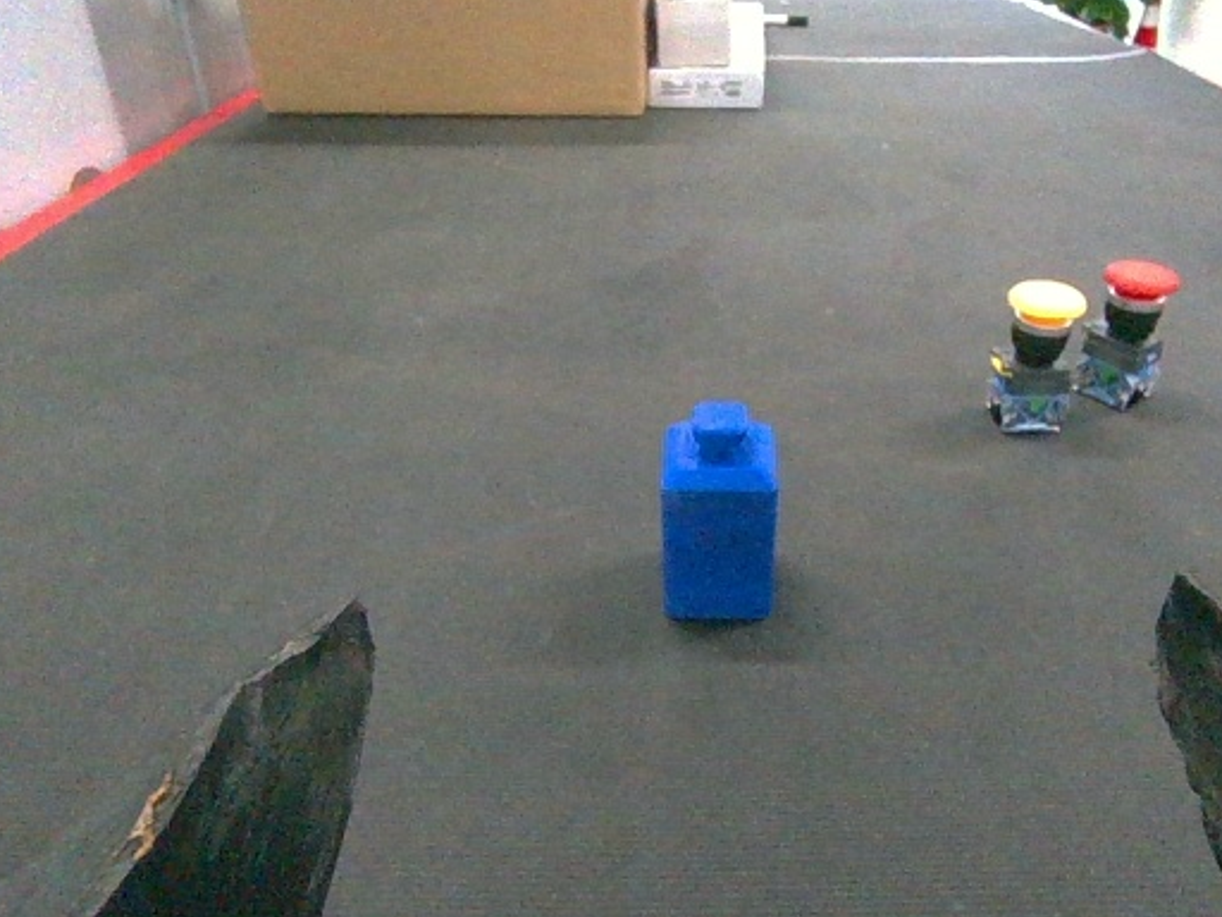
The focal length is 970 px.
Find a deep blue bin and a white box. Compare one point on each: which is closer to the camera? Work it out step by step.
Deep blue bin: at (717, 457), depth: about 37.8 cm
White box: at (733, 87), depth: about 115.0 cm
Compare the depths: 37.8 < 115.0
Closer: deep blue bin
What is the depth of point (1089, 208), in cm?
86.2
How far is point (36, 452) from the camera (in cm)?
52.6
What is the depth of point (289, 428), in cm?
54.7
